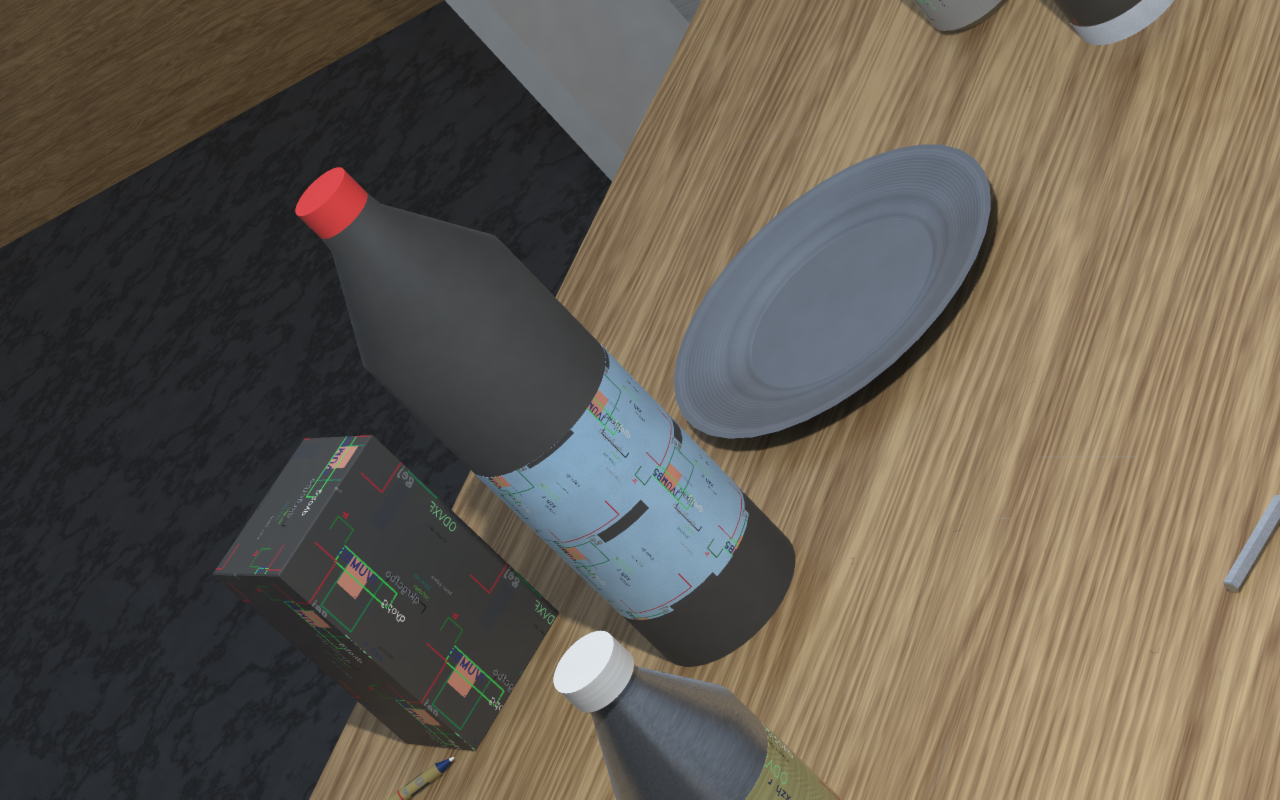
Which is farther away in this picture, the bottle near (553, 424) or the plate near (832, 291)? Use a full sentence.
Of the bottle near (553, 424) and the plate near (832, 291), the more distant from the viewpoint is the plate.
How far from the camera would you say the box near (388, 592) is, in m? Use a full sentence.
The range from the camera to the box near (388, 592) is 1.40 metres.
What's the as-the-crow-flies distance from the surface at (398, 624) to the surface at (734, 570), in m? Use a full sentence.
Between the surface at (398, 624) and the surface at (734, 570), the distance is 0.19 metres.
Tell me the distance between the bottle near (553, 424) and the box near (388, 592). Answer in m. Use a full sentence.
The distance from the bottle near (553, 424) to the box near (388, 592) is 0.19 metres.
